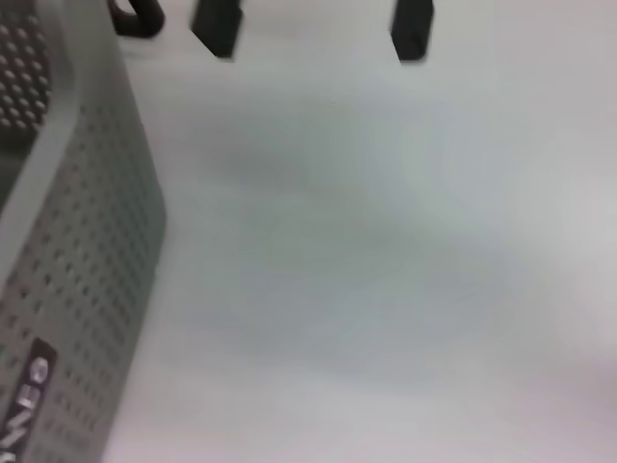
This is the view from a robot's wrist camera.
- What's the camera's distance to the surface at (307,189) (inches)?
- 14.4 in
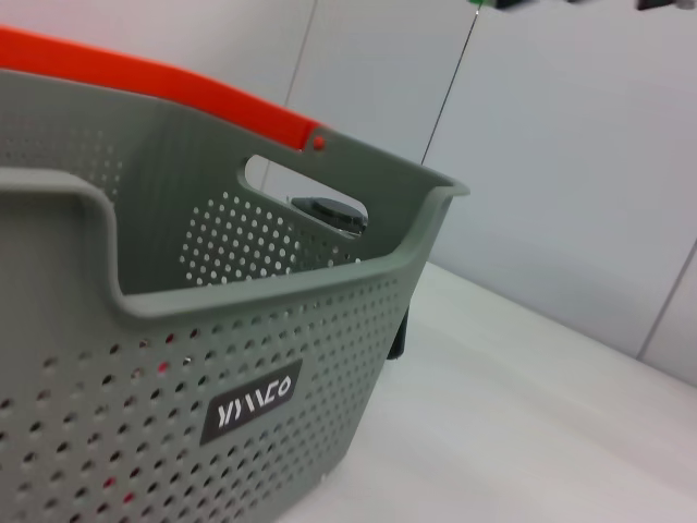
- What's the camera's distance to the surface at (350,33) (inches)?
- 34.3 in
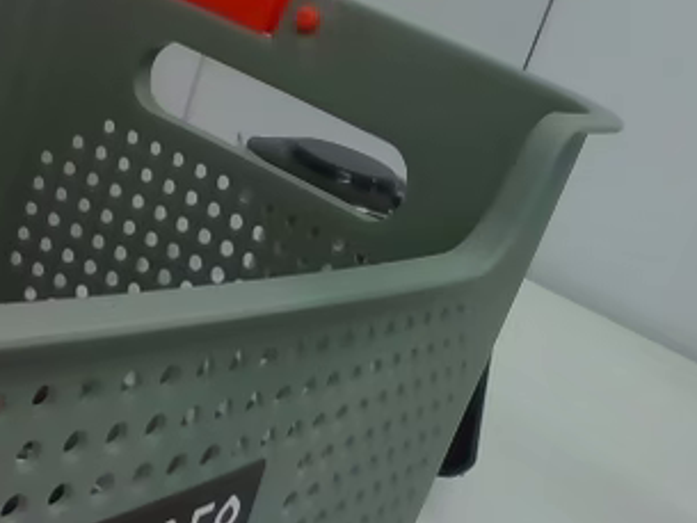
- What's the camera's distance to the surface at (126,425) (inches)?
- 9.5 in
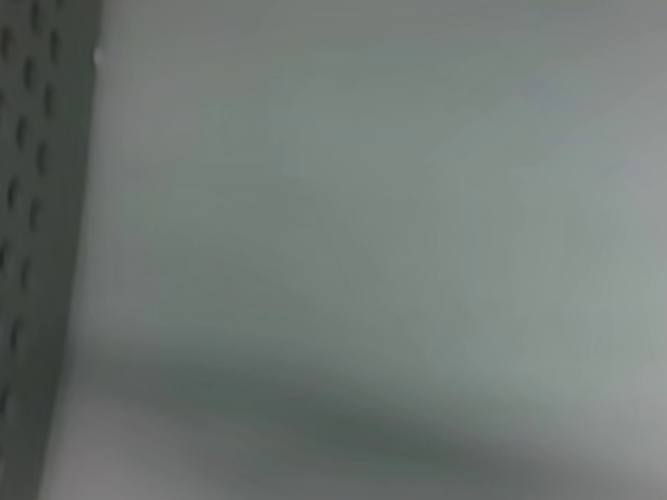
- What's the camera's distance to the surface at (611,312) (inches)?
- 8.0 in
